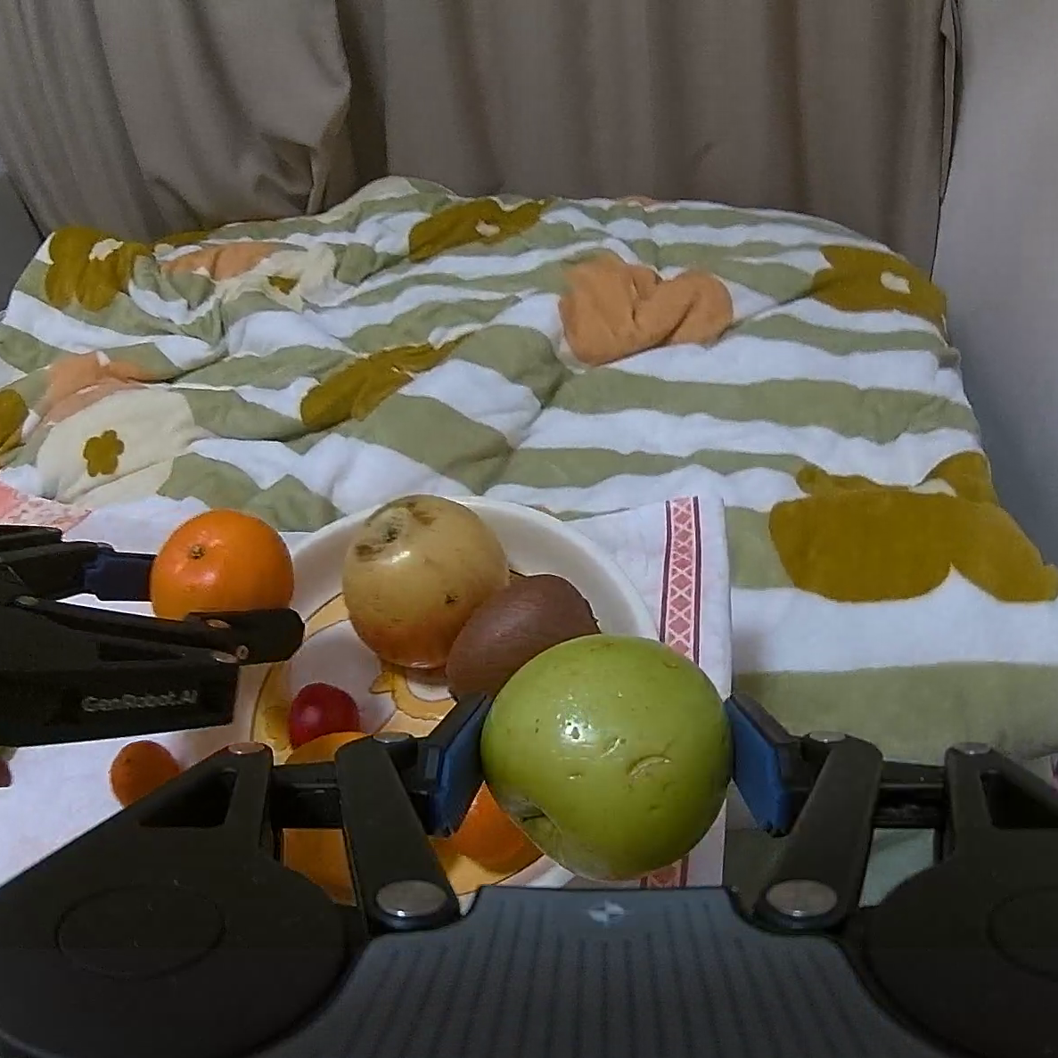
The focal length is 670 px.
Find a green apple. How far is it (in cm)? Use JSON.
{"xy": [606, 746], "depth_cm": 11.1}
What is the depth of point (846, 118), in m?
1.021
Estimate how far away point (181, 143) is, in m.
1.001
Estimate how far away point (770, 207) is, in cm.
120.1
